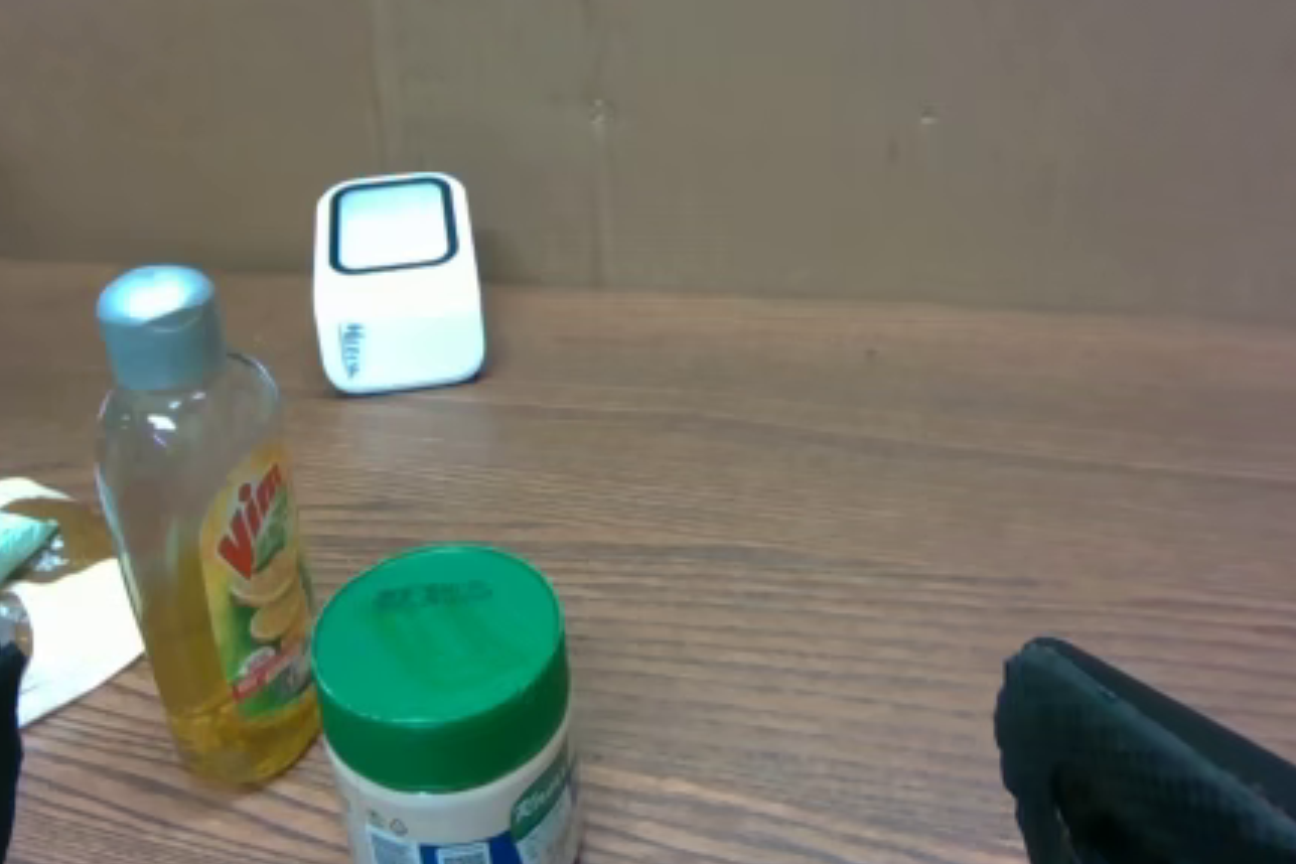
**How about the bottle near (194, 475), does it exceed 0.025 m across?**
yes

